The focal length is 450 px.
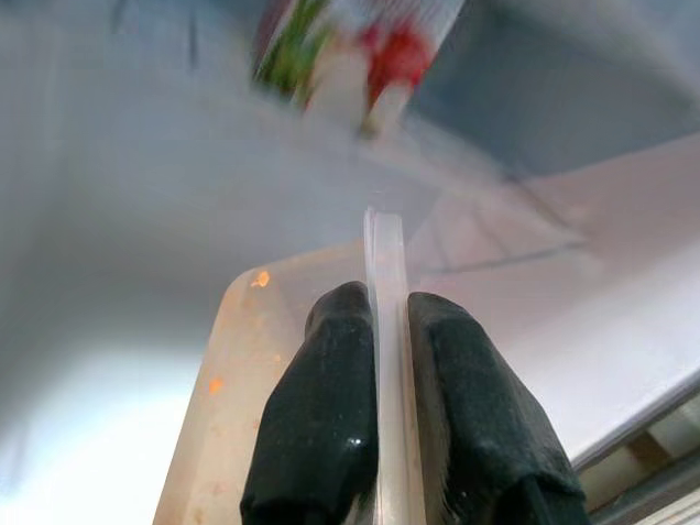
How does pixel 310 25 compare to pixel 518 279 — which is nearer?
pixel 310 25

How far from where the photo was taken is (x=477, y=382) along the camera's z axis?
0.06 m

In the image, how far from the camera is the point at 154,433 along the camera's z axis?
0.811 ft

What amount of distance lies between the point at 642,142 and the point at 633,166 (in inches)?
0.64

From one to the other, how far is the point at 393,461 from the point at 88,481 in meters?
0.21

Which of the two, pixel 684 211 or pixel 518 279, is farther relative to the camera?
pixel 518 279

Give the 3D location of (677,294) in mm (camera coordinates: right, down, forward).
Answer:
(196, 19, 261)

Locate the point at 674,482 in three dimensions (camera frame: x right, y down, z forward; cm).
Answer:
(18.8, 12.8, 25.4)

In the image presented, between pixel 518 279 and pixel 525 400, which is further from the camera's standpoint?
pixel 518 279

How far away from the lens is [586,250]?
0.31 m

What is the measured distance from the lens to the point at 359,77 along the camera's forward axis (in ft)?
0.61

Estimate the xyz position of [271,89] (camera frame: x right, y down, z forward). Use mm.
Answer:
(-32, -71, 182)

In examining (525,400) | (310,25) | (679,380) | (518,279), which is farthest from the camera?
(518,279)

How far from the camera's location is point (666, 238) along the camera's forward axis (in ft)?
0.88

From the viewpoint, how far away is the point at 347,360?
6.7cm

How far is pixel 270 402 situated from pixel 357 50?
0.516 feet

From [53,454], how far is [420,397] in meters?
0.23

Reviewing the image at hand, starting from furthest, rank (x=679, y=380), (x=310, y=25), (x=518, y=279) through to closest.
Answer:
(x=518, y=279)
(x=679, y=380)
(x=310, y=25)

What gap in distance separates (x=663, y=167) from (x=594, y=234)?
0.187 feet

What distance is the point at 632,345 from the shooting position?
276 millimetres

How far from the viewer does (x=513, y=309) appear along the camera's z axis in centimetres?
34.6

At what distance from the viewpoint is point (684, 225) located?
26.3 centimetres

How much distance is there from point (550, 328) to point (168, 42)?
0.30m
